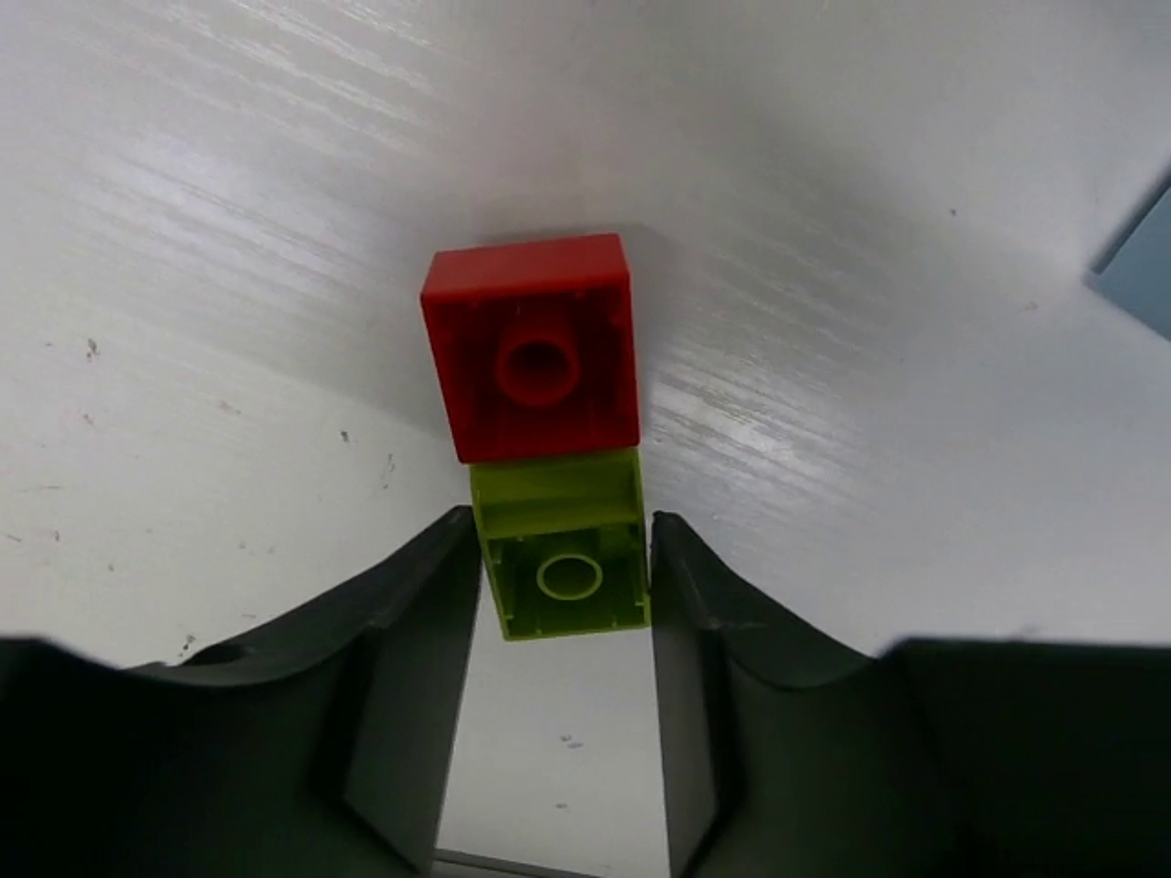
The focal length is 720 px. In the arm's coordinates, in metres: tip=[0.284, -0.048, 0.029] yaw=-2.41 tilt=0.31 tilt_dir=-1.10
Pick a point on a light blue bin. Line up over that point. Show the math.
Light blue bin: at (1144, 275)
Going straight down, the gripper lands at: (556, 525)
Offset right in the picture ≈ 0.116 m
Offset up in the picture ≈ 0.048 m
Picture right, in the arm's axes = (cos(yaw), sin(yaw)) = (cos(-2.41), sin(-2.41)) = (-0.744, -0.668)
Picture up, in the arm's axes = (-sin(yaw), cos(yaw)) = (0.668, -0.744)
Move = offset right × picture right + offset up × picture up = 0.116 × (-0.744, -0.668) + 0.048 × (0.668, -0.744) = (-0.054, -0.113) m
Target = tip + move = (0.284, -0.048) + (-0.054, -0.113) = (0.230, -0.161) m
Distance to move = √((-0.054)² + (-0.113)²) = 0.125 m
Lined up before moving (within 0.02 m)? 0.125 ≥ 0.02, so no
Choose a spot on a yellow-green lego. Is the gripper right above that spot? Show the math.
Yellow-green lego: at (562, 571)
Going straight down, the gripper lands at: (556, 525)
Offset right in the picture ≈ 0.002 m
Offset up in the picture ≈ -0.006 m
Picture right, in the arm's axes = (cos(yaw), sin(yaw)) = (cos(-2.41), sin(-2.41)) = (-0.744, -0.668)
Picture up, in the arm's axes = (-sin(yaw), cos(yaw)) = (0.668, -0.744)
Move = offset right × picture right + offset up × picture up = 0.002 × (-0.744, -0.668) + (-0.006) × (0.668, -0.744) = (-0.005, 0.003) m
Target = tip + move = (0.284, -0.048) + (-0.005, 0.003) = (0.279, -0.045) m
Distance to move = √((-0.005)² + 0.003²) = 0.006 m
Lined up (within 0.02 m)? 0.006 < 0.02, so yes
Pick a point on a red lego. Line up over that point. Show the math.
Red lego: at (537, 350)
Going straight down, the gripper lands at: (556, 525)
Offset right in the picture ≈ -0.002 m
Offset up in the picture ≈ 0.042 m
Picture right, in the arm's axes = (cos(yaw), sin(yaw)) = (cos(-2.41), sin(-2.41)) = (-0.744, -0.668)
Picture up, in the arm's axes = (-sin(yaw), cos(yaw)) = (0.668, -0.744)
Move = offset right × picture right + offset up × picture up = -0.002 × (-0.744, -0.668) + 0.042 × (0.668, -0.744) = (0.030, -0.030) m
Target = tip + move = (0.284, -0.048) + (0.030, -0.030) = (0.314, -0.078) m
Distance to move = √(0.030² + (-0.030)²) = 0.042 m
Lined up before moving (within 0.02 m)? 0.042 ≥ 0.02, so no
